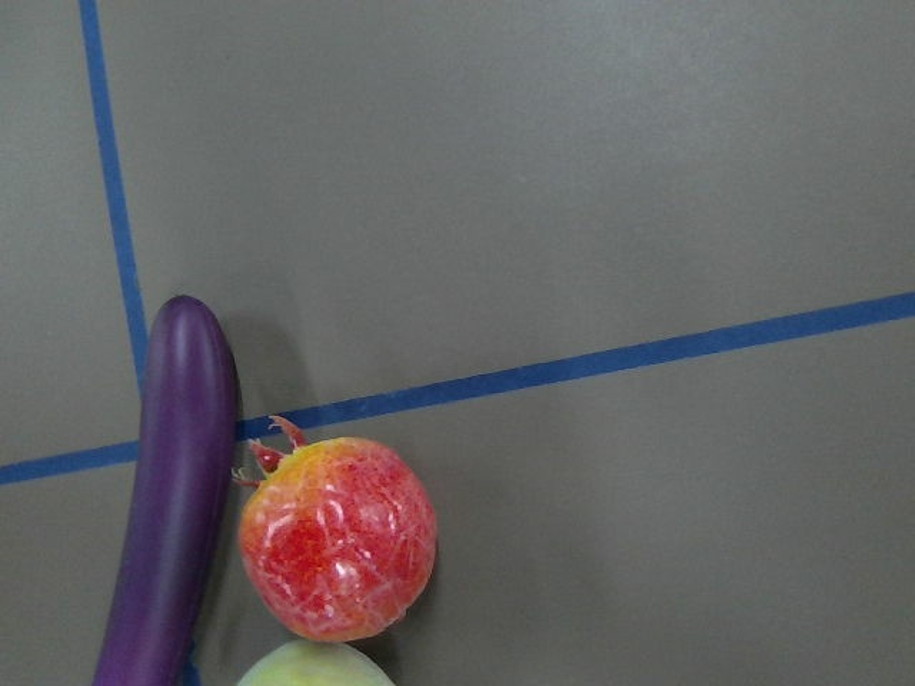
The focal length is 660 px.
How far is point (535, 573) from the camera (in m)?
0.295
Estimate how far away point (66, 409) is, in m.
0.343
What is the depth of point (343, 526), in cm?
24.1
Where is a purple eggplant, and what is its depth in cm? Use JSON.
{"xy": [182, 478], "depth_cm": 29.1}
